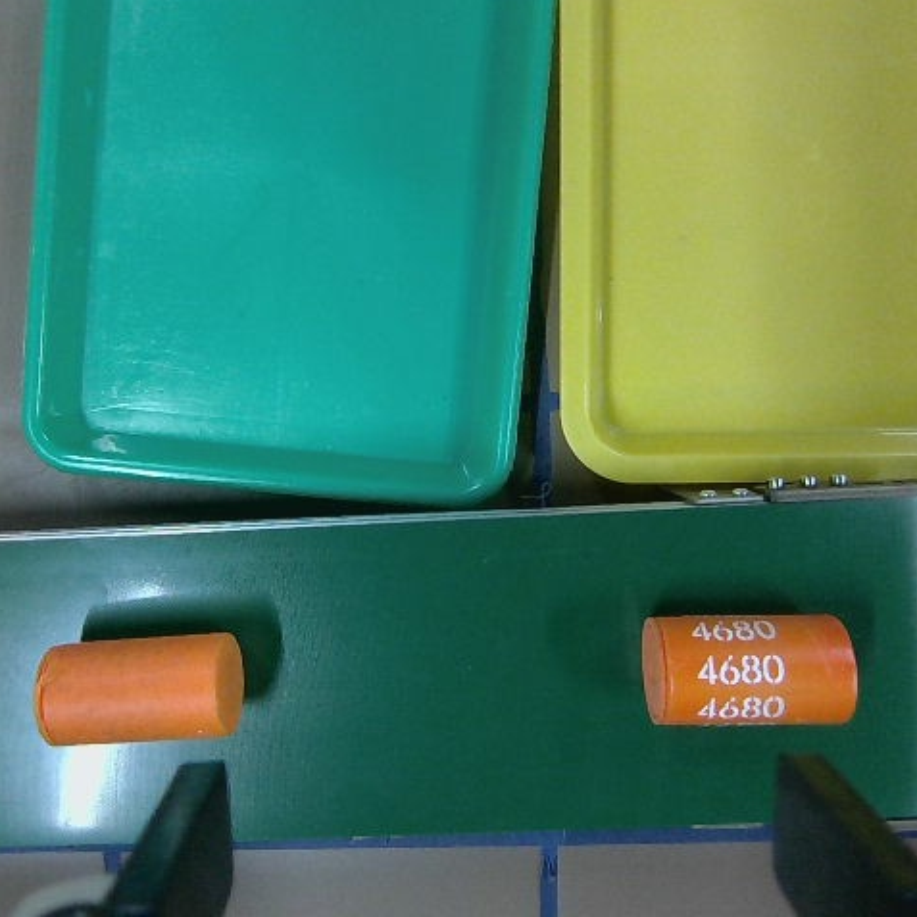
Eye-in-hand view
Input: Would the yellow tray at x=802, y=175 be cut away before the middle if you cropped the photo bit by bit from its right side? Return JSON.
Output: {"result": "yes"}
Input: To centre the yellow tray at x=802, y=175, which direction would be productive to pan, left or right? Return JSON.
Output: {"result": "right"}
